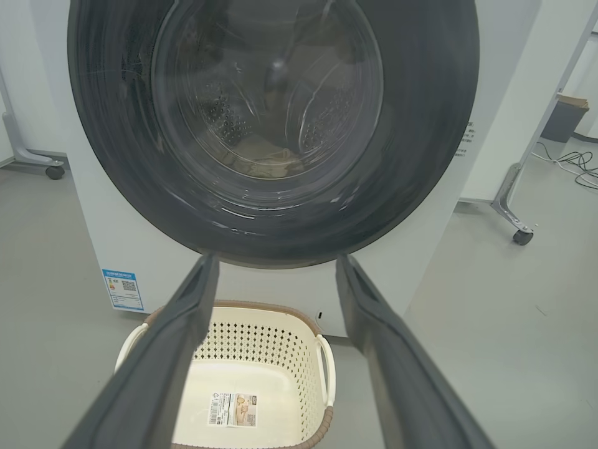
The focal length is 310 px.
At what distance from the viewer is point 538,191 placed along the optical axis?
1544mm

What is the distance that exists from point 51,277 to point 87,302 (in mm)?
148

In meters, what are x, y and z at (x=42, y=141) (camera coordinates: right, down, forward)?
(-0.997, -0.321, 1.074)

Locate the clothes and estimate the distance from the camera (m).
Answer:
(264, 164), 0.465 m

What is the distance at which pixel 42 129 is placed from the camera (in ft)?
3.43

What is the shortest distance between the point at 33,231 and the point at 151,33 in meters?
0.83

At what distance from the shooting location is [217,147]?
1.475 ft

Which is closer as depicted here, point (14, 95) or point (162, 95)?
point (162, 95)

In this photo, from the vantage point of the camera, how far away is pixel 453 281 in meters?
0.88

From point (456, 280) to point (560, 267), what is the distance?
413 mm

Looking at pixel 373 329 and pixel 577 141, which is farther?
pixel 577 141

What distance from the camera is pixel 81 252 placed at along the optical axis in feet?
2.57

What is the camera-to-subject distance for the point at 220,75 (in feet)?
1.30

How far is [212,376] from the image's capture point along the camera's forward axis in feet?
1.79

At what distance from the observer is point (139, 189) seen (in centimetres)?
41.3

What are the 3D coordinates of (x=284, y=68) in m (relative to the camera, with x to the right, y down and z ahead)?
(-0.018, -0.204, 0.391)

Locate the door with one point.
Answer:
(420, 125)

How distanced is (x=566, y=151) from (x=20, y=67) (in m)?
3.23

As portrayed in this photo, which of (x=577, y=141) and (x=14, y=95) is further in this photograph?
(x=577, y=141)
